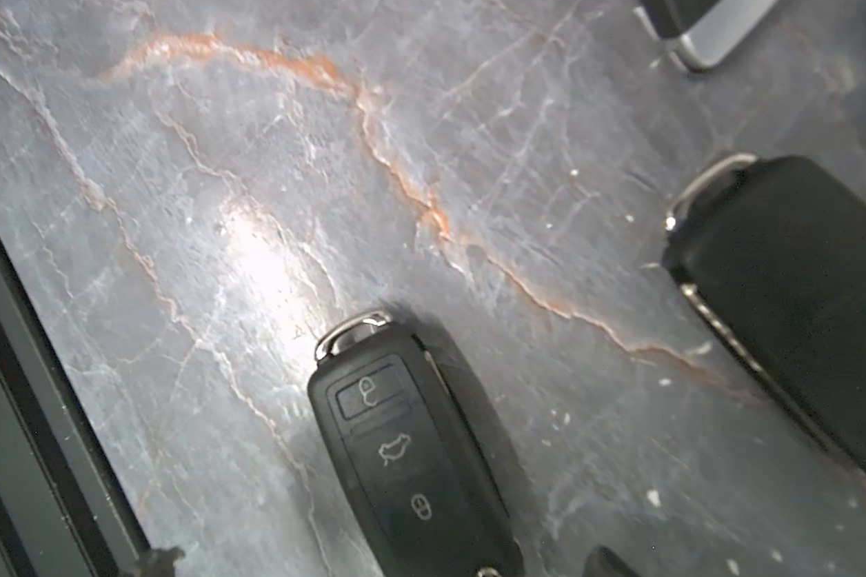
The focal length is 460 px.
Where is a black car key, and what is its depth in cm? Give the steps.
Position in the image: (418, 483)
Edge pixels: (346, 493), (473, 436)
Span in pixels = sqrt((473 - 346)^2 + (493 - 436)^2) = 139 px
Physical span: about 3.3 cm
Depth = focal length * physical span / span in pixels = 460 * 3.3 / 139 = 10.9 cm
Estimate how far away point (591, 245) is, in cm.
11.3
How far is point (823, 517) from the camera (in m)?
0.103
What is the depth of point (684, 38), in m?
0.098
